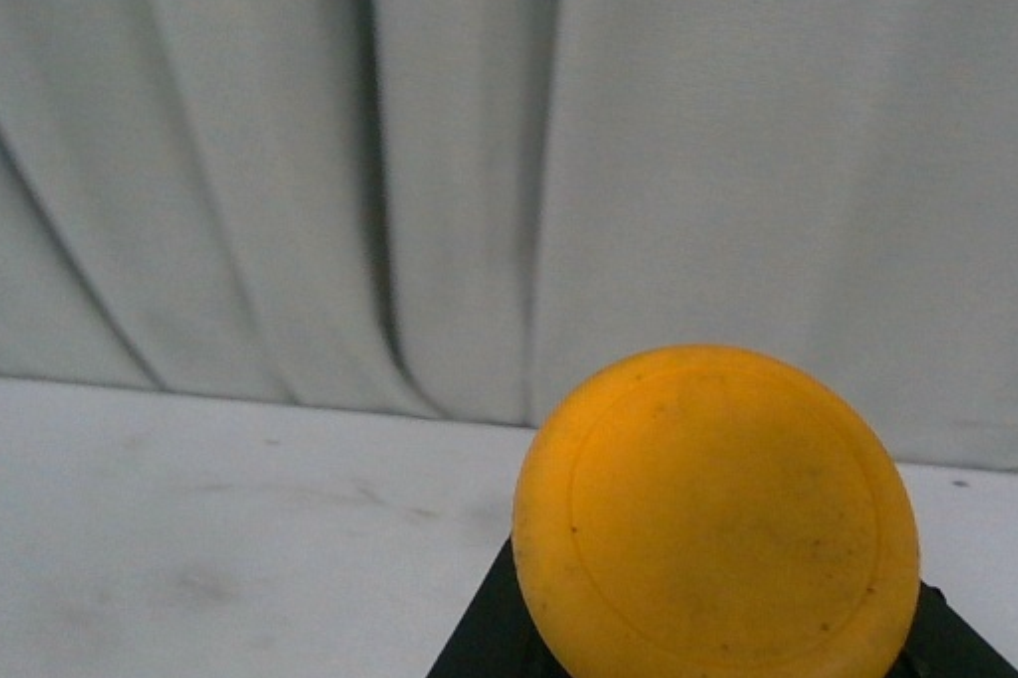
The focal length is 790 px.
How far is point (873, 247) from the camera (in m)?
0.34
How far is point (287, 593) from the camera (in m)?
0.38
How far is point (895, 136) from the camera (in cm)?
30.1
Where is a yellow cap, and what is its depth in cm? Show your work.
Pixel: (714, 529)
Edges: (513, 545), (917, 545)
Span in pixels = 917 - 513 = 404 px
Actual span ≈ 3.6 cm
Distance from the camera = focal length * actual span / span in pixels = 790 * 3.6 / 404 = 7.0 cm
